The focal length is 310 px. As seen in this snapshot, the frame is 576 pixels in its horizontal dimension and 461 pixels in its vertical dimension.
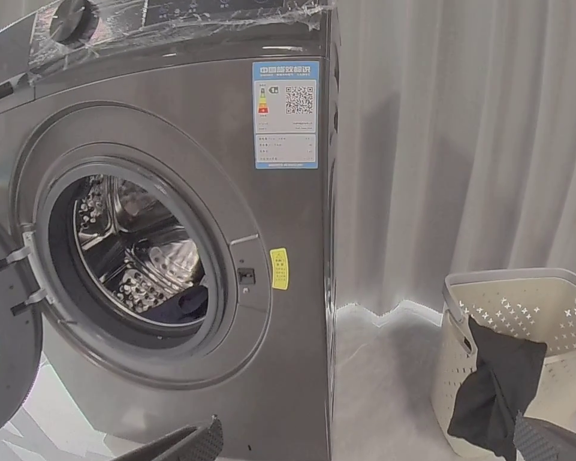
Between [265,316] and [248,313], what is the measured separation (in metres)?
0.024

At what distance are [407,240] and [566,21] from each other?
863mm

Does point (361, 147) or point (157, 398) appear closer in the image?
point (157, 398)

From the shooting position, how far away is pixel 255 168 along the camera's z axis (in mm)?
344

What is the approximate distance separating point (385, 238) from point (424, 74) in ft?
1.610

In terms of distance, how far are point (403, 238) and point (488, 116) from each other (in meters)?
0.448

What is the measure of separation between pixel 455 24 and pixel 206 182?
2.717 ft

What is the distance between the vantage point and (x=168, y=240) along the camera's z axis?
76.5 centimetres

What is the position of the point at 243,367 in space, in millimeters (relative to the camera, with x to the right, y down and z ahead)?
(-74, 207, 457)

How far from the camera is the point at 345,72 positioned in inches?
31.38

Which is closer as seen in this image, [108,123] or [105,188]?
[108,123]

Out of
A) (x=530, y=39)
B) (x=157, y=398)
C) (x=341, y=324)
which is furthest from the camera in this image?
(x=341, y=324)

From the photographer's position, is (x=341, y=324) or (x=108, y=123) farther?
(x=341, y=324)

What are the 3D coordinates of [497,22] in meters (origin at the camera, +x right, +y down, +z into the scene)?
(0.514, -0.578, 0.624)

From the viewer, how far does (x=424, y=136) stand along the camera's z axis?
0.847 metres

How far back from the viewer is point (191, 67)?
1.031ft

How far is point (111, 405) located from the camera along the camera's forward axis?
574 millimetres

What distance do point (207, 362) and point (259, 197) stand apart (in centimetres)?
28.9

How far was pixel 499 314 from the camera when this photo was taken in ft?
2.012

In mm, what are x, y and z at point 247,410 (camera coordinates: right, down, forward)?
(-83, 310, 497)

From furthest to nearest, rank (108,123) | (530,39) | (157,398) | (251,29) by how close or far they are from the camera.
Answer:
(530,39) → (157,398) → (108,123) → (251,29)

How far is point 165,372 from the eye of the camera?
0.503 m

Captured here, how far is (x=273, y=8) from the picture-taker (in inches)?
10.73
